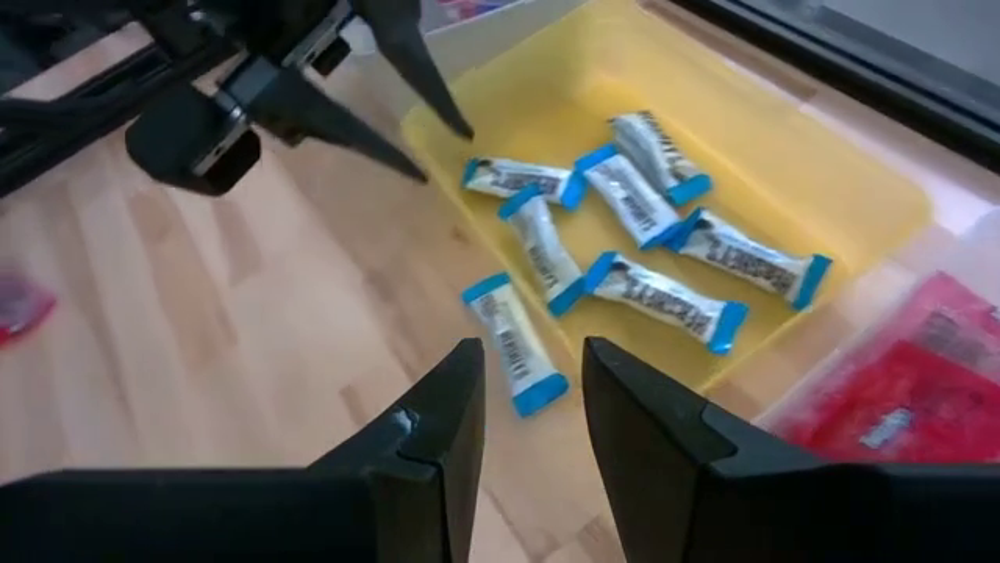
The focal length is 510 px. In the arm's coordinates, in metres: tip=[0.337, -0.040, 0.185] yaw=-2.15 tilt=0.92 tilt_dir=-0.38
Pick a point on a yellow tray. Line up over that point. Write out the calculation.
Yellow tray: pixel (803, 190)
Going straight down, the gripper lands at: (606, 493)
Offset right in the picture ≈ 0.138 m
Offset up in the picture ≈ 0.168 m
Picture right, in the arm's axes = (cos(yaw), sin(yaw)) = (cos(-2.15), sin(-2.15)) = (-0.547, -0.837)
Picture up, in the arm's axes = (-sin(yaw), cos(yaw)) = (0.837, -0.547)
Move = offset right × picture right + offset up × picture up = 0.138 × (-0.547, -0.837) + 0.168 × (0.837, -0.547) = (0.065, -0.207) m
Goal = tip + move = (0.337, -0.040) + (0.065, -0.207) = (0.402, -0.247) m
Length of the move = √(0.065² + (-0.207)²) = 0.217 m
Lined up to begin with (within 0.02 m)? 0.217 ≥ 0.02, so no
